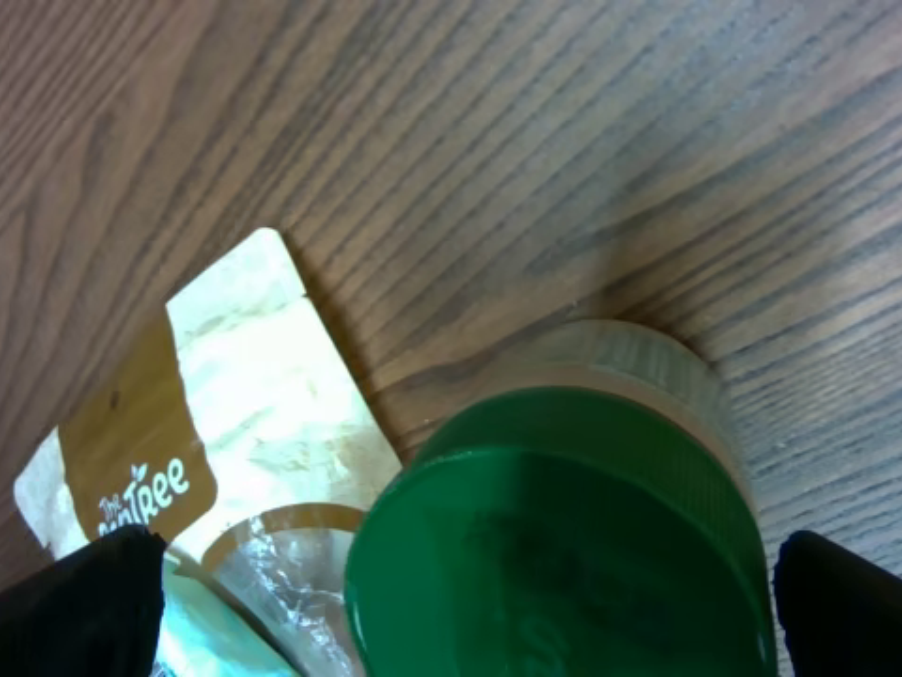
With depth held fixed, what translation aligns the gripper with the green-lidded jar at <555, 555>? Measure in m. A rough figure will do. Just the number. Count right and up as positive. 0.01, 0.01
